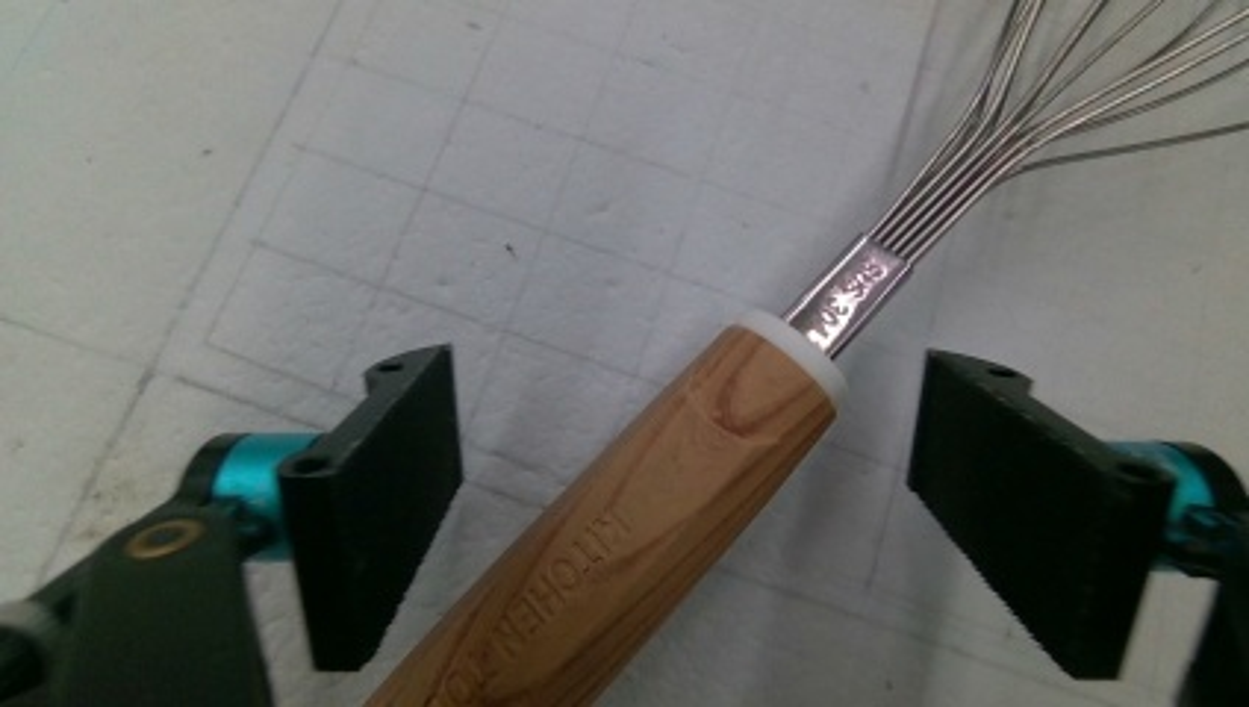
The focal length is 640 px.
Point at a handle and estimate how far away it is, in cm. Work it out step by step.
Position in the image: (552, 620)
Edge pixels: (558, 501), (671, 610)
Apparent span = sqrt((671 - 558)**2 + (610 - 501)**2) = 157 px
Physical span ~ 2.1 cm
Depth = focal length * physical span / apparent span = 640 * 2.1 / 157 = 8.6 cm
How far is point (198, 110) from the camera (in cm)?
11.8
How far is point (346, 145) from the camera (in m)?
0.118
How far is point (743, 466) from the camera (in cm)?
8.7
